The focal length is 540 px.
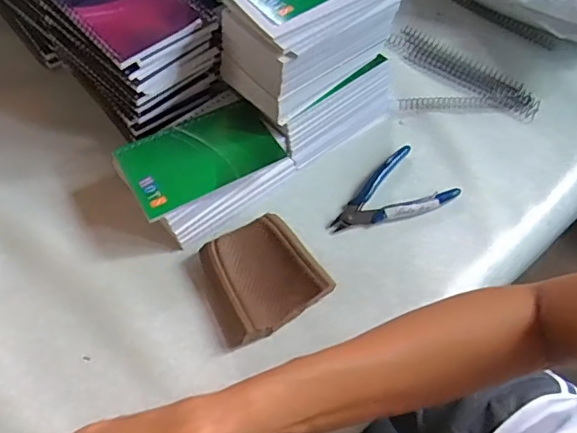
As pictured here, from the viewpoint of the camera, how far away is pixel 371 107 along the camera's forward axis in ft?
1.81

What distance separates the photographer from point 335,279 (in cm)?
46.4

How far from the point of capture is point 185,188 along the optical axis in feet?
1.48

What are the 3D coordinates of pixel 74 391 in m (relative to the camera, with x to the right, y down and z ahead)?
(-0.159, 0.130, 0.400)

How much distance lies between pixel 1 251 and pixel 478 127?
0.47 metres

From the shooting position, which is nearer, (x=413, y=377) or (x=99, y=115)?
(x=413, y=377)

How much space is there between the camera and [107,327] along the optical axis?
0.43 meters

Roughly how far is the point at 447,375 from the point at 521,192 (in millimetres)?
254

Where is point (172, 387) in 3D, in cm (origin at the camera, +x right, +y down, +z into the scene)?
(-8.7, 12.9, 40.7)

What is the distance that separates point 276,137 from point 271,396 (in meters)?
0.26

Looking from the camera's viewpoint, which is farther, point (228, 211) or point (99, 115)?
point (99, 115)

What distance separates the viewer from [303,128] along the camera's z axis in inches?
19.52

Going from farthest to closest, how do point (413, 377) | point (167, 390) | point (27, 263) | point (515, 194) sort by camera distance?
point (515, 194) → point (27, 263) → point (167, 390) → point (413, 377)

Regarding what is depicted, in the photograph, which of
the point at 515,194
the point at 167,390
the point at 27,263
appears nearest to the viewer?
the point at 167,390

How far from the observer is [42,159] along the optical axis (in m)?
0.51

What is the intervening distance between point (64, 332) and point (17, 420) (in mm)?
69

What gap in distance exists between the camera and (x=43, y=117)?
53.7 cm

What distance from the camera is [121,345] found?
0.42 m

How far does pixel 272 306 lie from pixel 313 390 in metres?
0.13

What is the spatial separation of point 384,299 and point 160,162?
8.84 inches

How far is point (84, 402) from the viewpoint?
39.6 cm

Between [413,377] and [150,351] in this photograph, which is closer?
[413,377]

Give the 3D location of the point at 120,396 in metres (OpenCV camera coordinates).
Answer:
(-0.125, 0.134, 0.400)
